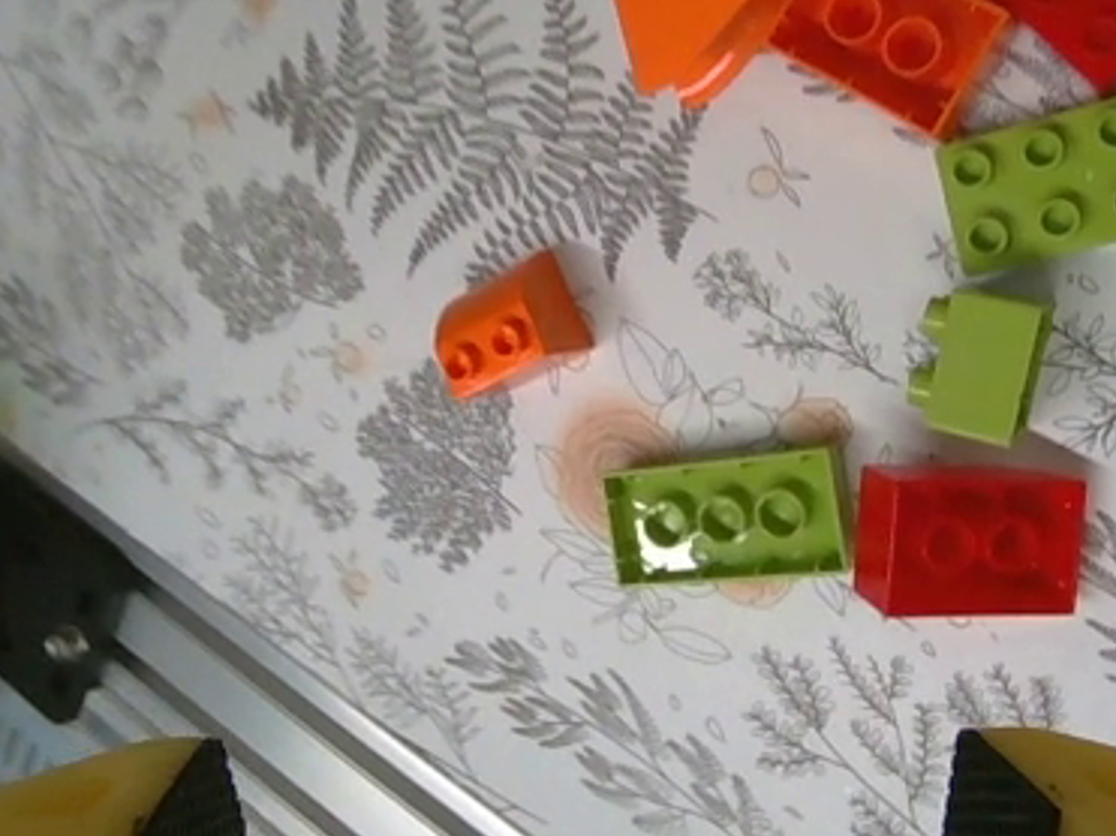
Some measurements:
Input: To pick up the loose lego near [723, 512], how wide is it across in inches?
Output: about 1.3 inches
Input: i need the depth for the metal frame rail near [365, 828]
(in inches)
Output: about 14.9 inches
Input: what is distance between the loose lego near [723, 512] and the metal frame rail near [365, 828]
(in inches)
Output: about 6.7 inches
